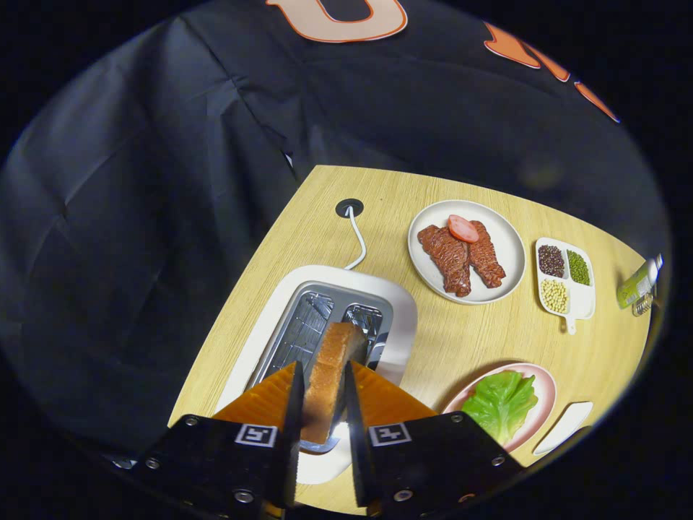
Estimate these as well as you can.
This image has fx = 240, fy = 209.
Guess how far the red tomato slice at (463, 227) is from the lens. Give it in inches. 13.9 inches
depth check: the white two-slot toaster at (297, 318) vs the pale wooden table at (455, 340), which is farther the pale wooden table
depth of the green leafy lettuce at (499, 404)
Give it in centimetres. 19.5 centimetres
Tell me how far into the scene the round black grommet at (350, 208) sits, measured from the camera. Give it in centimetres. 46.6 centimetres
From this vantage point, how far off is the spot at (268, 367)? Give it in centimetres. 17.2 centimetres
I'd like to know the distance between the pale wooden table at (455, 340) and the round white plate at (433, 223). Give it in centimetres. 22.5 centimetres
